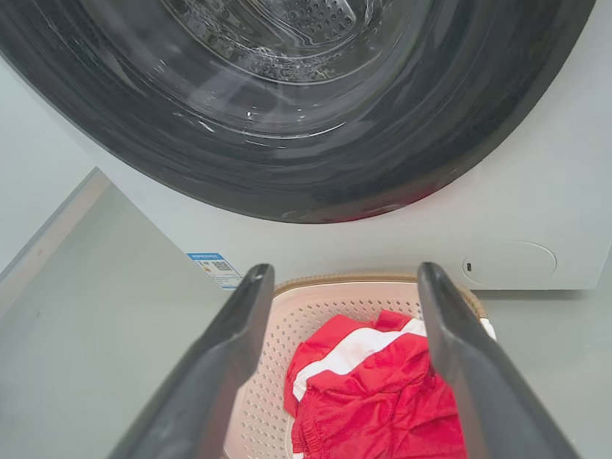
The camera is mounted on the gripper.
Question: Say the depth of the basket at <263, 384>.
Answer: 18 in

Question: The point at <505, 296> — depth?
Answer: 20 in

Question: Compared with the point at <353, 305>, is the point at <469, 218> closer to the camera? Answer yes or no.
Answer: Yes

Question: camera to the point at <349, 250> distance pls
Answer: 19 in

Question: What's the spatial distance between the point at <466, 193> and the basket at <263, 384>?
Answer: 13 in

